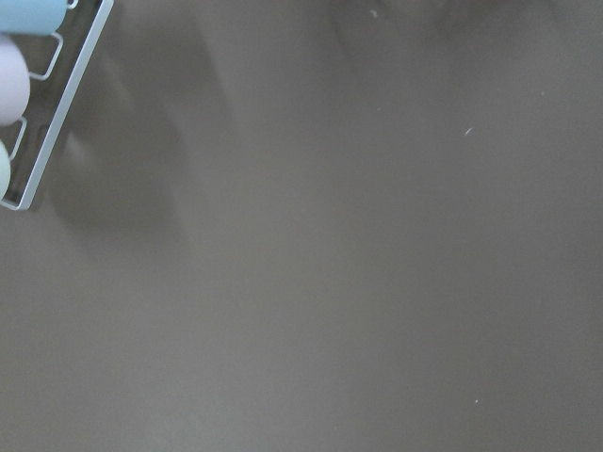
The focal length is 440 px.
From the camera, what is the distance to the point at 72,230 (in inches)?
16.53

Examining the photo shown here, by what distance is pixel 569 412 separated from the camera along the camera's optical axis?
1.318 ft

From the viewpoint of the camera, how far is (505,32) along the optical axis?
1.323ft

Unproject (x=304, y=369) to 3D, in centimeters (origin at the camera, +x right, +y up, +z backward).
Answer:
(0.3, -13.4, -41.7)

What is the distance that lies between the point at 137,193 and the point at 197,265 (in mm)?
89

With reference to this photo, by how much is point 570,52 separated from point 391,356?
32.6cm

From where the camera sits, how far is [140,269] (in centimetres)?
41.9

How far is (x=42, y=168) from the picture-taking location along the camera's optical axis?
417 mm

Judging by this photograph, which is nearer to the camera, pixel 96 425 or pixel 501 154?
pixel 501 154

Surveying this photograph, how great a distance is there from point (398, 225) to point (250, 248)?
5.54 inches

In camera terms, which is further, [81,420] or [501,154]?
[81,420]

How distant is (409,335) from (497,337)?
0.081m

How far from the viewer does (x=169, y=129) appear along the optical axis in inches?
16.36

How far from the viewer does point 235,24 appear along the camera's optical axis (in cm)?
41.4

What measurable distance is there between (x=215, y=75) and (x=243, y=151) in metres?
0.076

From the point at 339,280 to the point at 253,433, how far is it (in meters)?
0.170

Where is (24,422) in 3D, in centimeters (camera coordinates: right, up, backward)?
(-27.2, -19.0, -42.7)

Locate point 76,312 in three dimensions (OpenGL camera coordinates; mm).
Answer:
(-217, -81, -423)

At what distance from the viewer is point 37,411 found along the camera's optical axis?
427mm

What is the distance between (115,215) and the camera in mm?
418
